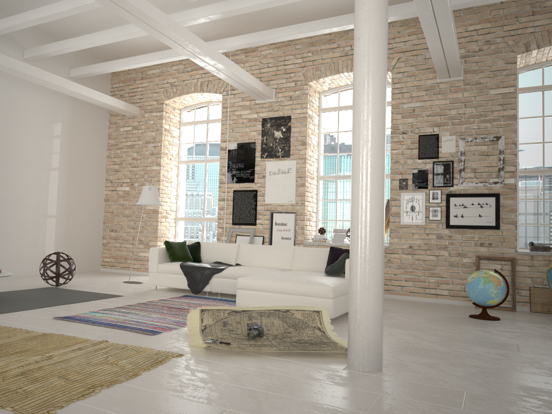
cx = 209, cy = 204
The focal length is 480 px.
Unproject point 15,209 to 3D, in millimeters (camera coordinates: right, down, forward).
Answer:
(-3612, 101, 8954)

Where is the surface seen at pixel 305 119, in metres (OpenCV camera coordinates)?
(1.74, -1.53, 8.68)

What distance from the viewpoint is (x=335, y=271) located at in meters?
6.21

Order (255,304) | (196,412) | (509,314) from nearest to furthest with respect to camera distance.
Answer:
(196,412) < (255,304) < (509,314)

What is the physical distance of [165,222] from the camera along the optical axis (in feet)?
34.1

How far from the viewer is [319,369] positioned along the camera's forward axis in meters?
3.34

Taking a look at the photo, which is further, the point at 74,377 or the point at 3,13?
the point at 3,13

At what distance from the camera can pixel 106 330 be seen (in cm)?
436

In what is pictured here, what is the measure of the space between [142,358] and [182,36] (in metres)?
4.44

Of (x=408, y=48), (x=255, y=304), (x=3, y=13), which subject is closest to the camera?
(x=255, y=304)

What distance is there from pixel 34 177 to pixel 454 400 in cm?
829

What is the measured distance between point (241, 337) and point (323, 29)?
16.8 feet

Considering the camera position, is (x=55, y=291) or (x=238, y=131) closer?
(x=55, y=291)

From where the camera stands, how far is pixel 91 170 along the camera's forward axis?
1066 cm

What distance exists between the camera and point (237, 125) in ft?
30.8

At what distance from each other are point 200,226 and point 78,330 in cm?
625

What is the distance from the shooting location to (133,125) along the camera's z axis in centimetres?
1073

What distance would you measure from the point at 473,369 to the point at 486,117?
16.6ft

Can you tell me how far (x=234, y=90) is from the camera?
9.48 meters

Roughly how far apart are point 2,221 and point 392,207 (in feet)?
22.3

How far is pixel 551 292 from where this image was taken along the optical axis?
668 centimetres

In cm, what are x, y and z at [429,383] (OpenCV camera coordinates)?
(142, 116, 311)

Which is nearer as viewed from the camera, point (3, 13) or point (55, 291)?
point (55, 291)
